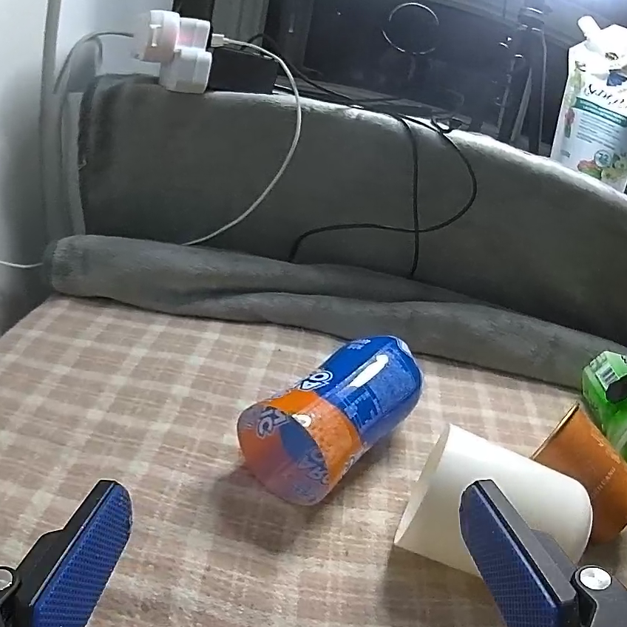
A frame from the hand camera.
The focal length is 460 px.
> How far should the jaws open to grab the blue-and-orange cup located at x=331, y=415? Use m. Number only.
0.055
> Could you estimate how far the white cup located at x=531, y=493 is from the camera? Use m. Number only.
0.196
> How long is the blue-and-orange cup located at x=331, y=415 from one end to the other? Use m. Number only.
0.125
